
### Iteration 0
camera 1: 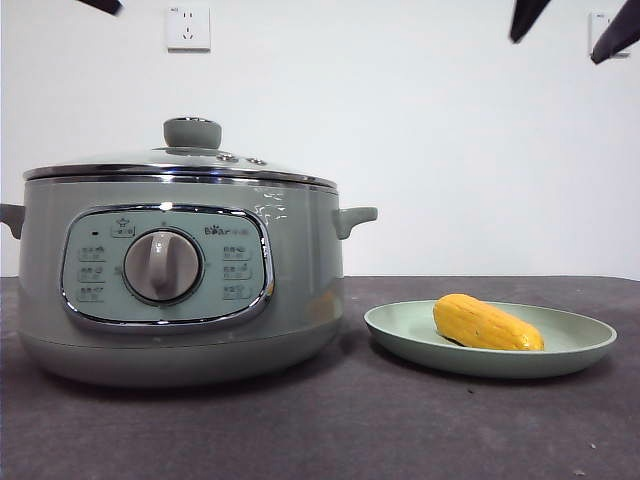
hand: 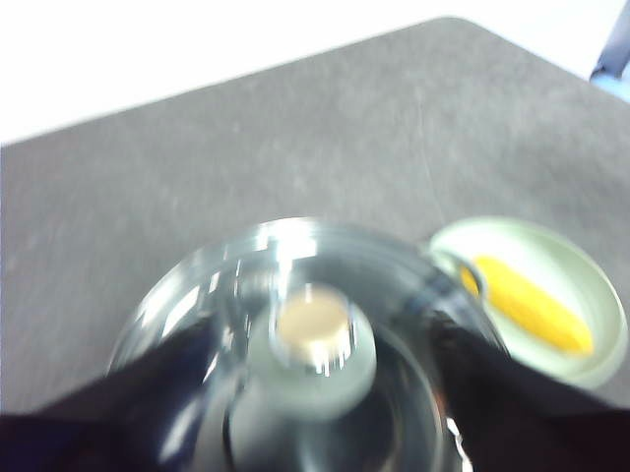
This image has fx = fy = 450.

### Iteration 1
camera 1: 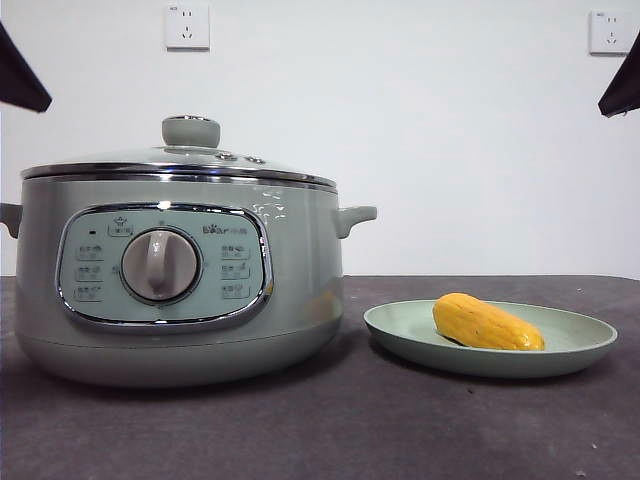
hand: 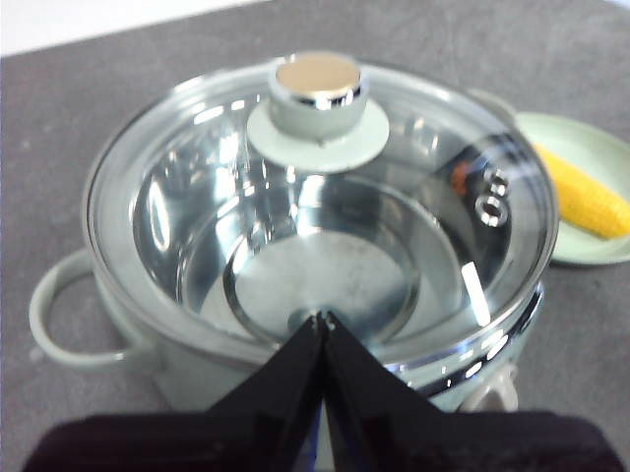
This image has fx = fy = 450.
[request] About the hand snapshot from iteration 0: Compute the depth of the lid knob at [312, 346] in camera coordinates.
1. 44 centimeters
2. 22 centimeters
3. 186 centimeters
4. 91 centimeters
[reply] 2.
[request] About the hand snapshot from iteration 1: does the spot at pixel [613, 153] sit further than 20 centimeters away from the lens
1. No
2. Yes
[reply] 2.
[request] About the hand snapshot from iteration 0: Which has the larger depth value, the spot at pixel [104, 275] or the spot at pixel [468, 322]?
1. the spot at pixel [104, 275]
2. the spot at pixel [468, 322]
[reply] 1.
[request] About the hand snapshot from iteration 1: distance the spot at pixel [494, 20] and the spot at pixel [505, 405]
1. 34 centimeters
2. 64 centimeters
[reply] 2.
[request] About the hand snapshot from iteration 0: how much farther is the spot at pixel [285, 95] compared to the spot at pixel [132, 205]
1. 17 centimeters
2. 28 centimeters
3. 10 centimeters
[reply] 1.
